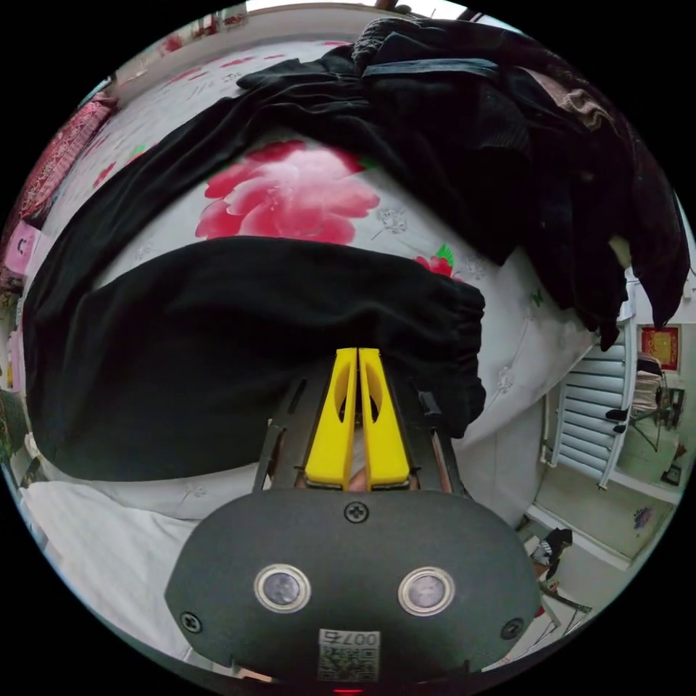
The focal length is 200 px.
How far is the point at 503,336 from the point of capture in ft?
0.882

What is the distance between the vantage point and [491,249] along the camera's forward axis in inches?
9.86

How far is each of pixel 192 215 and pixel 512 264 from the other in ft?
1.741

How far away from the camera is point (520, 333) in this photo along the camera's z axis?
27.7 cm

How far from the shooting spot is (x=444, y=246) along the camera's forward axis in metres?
0.251

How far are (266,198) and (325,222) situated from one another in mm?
94

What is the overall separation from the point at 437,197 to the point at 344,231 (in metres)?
0.152

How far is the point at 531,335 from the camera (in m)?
0.284

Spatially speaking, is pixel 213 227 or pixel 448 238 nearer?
pixel 213 227

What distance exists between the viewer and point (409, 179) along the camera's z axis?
219 millimetres

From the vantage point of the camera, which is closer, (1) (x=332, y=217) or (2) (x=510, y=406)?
(1) (x=332, y=217)

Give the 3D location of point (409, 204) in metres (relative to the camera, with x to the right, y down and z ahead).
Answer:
(0.087, -0.220, 0.241)

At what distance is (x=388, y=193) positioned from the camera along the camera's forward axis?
236mm

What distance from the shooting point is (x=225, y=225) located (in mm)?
204

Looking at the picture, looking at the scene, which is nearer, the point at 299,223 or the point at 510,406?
the point at 299,223

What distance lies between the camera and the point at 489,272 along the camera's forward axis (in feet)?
0.872

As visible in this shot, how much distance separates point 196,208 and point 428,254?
0.342 meters

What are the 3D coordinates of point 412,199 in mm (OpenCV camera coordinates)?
(93, -234, 242)

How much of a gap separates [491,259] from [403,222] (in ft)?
0.544

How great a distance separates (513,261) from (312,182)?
367 mm

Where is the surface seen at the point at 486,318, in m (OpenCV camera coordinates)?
(0.206, -0.056, 0.263)
